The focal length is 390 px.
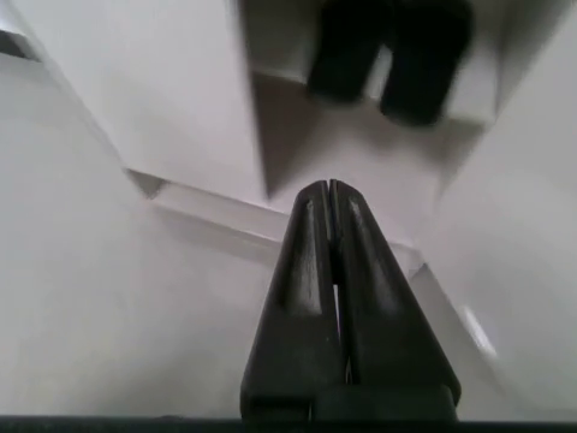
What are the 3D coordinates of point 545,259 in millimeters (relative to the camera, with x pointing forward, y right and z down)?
(365, 246, 41)

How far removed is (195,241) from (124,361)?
279 mm

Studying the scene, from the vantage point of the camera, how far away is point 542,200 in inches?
13.54

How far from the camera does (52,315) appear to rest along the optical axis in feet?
2.747

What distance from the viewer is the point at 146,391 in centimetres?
76.2

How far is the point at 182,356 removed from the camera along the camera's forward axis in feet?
2.565

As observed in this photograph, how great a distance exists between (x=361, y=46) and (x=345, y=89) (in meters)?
0.060

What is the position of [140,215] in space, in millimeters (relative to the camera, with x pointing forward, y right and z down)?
(943, -354, -2)

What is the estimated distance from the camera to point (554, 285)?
1.201 feet

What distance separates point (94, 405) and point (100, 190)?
1.631ft

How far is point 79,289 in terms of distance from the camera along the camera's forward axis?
2.822 feet

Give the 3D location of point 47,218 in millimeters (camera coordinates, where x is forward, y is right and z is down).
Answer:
(960, -583, 4)

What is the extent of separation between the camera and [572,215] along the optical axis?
0.319 metres

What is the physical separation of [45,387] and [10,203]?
47.6 centimetres

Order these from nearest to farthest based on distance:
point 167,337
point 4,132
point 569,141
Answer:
point 569,141 < point 167,337 < point 4,132

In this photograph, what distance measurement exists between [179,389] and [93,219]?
0.457 metres

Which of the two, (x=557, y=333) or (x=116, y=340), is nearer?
(x=557, y=333)

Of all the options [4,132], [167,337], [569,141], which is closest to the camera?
[569,141]

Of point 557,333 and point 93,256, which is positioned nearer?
point 557,333

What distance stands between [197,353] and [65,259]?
387 mm

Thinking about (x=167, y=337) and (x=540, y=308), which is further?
(x=167, y=337)

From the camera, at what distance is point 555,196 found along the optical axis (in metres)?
0.329

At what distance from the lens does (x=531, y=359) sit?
439 mm
